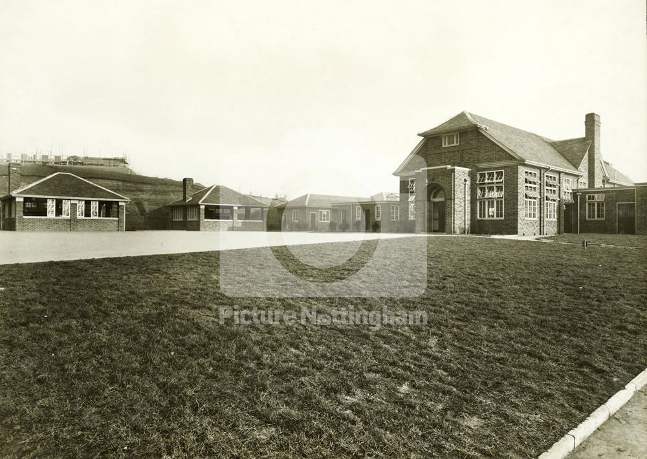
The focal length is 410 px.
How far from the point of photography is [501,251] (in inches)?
578

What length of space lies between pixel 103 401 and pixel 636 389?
6.39 metres

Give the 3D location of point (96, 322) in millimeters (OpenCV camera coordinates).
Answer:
(-3362, 1382, 5988)

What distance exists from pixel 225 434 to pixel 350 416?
1.24m

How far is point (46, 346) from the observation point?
5227mm

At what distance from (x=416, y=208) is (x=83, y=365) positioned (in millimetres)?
26547

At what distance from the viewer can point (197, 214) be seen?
43312mm

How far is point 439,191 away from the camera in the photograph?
29.8 metres

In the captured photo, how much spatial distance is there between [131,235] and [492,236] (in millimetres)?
22263

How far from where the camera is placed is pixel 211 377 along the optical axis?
473cm

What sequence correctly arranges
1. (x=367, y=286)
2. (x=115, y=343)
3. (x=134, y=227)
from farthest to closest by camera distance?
(x=134, y=227), (x=367, y=286), (x=115, y=343)

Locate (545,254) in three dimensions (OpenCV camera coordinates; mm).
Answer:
(7792, 873, 14203)

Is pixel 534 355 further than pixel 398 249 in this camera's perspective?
No

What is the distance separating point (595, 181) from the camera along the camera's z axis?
35781mm

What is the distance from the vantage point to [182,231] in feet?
134

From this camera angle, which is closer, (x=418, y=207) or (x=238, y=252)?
(x=238, y=252)

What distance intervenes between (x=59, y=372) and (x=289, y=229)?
45.8 meters

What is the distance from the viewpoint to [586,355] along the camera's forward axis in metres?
6.19

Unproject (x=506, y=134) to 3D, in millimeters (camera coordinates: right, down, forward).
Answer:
(13951, -7209, 30812)

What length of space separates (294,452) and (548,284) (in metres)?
8.70

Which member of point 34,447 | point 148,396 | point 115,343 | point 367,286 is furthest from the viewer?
point 367,286

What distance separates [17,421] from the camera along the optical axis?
3.85 metres

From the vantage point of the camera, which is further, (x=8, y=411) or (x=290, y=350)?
(x=290, y=350)
